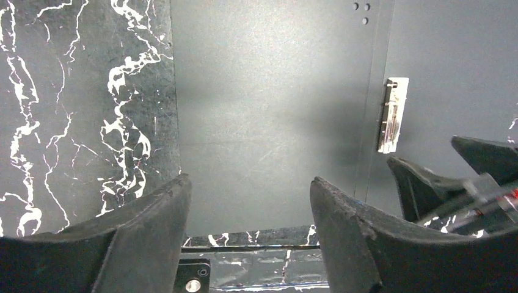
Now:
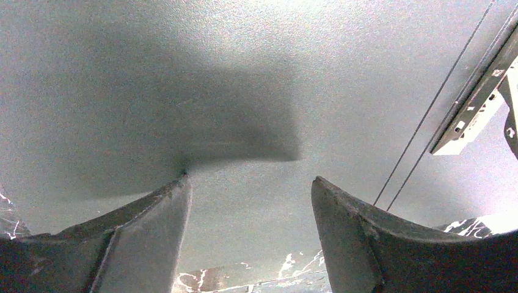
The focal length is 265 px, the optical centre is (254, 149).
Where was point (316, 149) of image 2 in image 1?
[312, 142]
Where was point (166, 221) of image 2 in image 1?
on the gripper
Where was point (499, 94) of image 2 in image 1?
[398, 116]
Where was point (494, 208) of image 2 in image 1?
hidden
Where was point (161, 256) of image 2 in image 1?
on the gripper
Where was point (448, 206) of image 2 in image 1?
hidden
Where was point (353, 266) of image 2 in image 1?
on the gripper
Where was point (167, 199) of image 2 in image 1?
on the gripper
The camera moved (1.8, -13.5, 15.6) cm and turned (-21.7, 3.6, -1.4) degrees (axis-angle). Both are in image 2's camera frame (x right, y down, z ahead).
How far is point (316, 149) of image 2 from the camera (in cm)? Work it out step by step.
Same point in image 1: (312, 142)
Lens distortion: small
Corrected for the turn = (312, 142) rotated by (21.7, -3.6, 1.4) degrees = (300, 37)
Disparity in y = 37 - 149 = -112 px
Pixels from centre = 37 - 149 = -112 px
Depth = (focal length × move down - pixels from centre × move ahead) / disparity = (265 × (-13.5) - (-112) × 15.6) / (-112) = (-3577.5 - (-1747.2)) / (-112) = -1830.3 / (-112) = 16.3 cm
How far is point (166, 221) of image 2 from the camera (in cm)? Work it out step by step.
Same point in image 1: it moves with the camera, so can't triangulate
Depth by eye ≈ 11.0 cm
